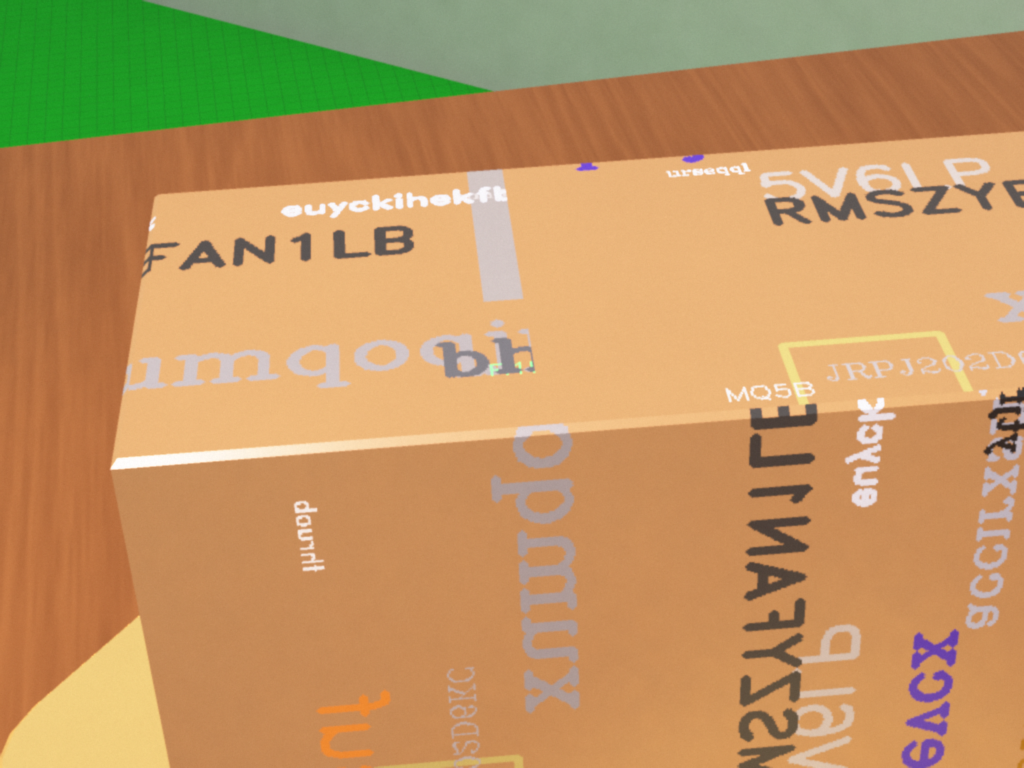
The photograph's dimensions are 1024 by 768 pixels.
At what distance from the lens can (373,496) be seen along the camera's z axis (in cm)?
21.2

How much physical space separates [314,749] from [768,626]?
58 millimetres

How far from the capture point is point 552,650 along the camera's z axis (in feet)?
0.745

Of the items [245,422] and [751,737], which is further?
[751,737]

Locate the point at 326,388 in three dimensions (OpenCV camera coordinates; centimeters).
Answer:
(-2.1, 0.1, 21.7)

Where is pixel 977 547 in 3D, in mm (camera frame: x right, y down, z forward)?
(55, 19, 223)

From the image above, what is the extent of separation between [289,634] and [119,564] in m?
0.209

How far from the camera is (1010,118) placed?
587 millimetres

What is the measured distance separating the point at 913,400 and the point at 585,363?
1.48 inches

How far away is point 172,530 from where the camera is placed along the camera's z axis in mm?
212

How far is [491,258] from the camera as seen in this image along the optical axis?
24.0 centimetres

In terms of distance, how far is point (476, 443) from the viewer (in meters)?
0.209

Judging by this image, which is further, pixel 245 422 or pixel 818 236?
pixel 818 236

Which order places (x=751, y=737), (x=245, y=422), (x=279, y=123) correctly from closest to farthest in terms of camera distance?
(x=245, y=422), (x=751, y=737), (x=279, y=123)

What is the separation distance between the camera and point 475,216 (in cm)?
24.9

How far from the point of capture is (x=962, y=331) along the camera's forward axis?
0.727ft

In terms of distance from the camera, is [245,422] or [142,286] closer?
[245,422]

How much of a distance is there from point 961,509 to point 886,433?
15mm

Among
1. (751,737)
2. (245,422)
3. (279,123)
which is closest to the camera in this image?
(245,422)

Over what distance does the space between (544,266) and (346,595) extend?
0.049 meters

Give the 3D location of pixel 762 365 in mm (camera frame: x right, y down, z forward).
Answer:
(29, -2, 217)

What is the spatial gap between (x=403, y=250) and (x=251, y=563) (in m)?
0.049

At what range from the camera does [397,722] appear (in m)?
0.232
